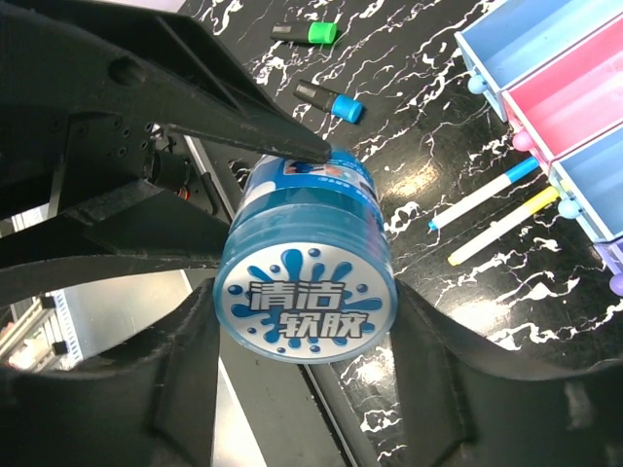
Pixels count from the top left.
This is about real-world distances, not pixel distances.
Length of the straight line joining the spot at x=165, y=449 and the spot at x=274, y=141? About 11 centimeters
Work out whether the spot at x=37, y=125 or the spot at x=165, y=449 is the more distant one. The spot at x=37, y=125
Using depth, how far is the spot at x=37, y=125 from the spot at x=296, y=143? About 9 centimeters
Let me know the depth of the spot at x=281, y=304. About 13 centimeters
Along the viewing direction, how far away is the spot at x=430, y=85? About 44 centimeters
